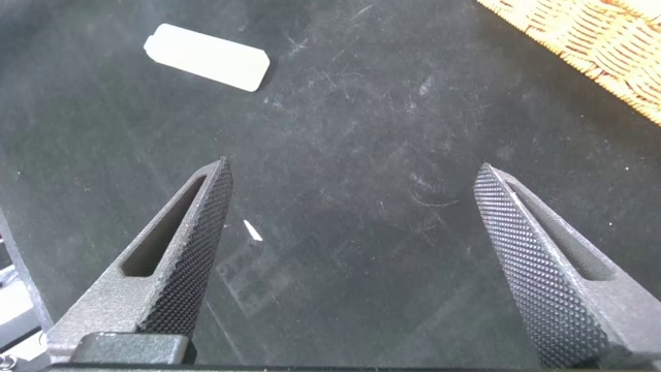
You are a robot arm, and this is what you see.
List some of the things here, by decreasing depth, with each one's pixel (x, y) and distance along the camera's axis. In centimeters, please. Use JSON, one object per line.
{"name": "small white scrap", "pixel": [231, 63], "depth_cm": 31.5}
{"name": "wicker basket", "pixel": [616, 43], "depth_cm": 21.7}

